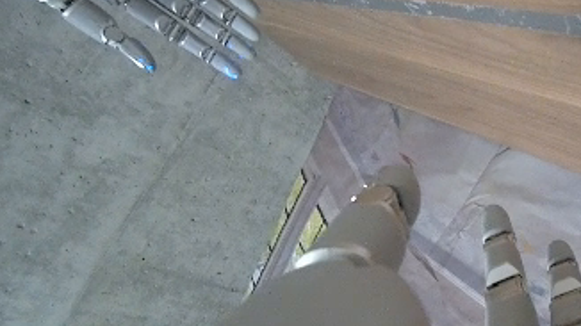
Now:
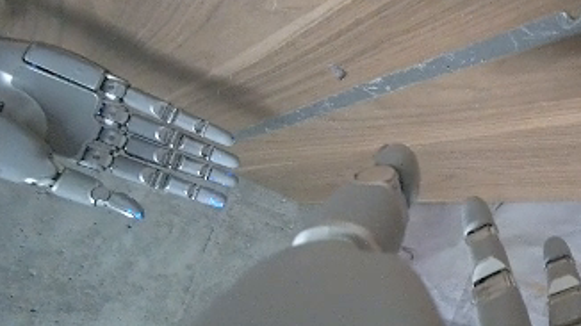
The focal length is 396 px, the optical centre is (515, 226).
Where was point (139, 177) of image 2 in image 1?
[155, 23]
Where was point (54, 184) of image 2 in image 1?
[65, 9]
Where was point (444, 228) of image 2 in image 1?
[449, 151]
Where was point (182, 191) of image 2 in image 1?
[197, 51]
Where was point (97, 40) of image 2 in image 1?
out of view
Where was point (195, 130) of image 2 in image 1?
out of view
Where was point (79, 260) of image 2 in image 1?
[77, 64]
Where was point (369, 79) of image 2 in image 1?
out of view
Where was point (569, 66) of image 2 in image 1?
out of view
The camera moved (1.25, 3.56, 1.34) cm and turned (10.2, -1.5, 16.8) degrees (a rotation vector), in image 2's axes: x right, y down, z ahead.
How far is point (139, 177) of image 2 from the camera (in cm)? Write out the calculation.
In image 1: (155, 23)
Lens distortion: small, but non-square pixels can throw off triangulation
Depth ≈ 38.7 cm
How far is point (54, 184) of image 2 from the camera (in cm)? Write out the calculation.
In image 1: (65, 9)
Lens distortion: small, but non-square pixels can throw off triangulation
Depth ≈ 32.6 cm
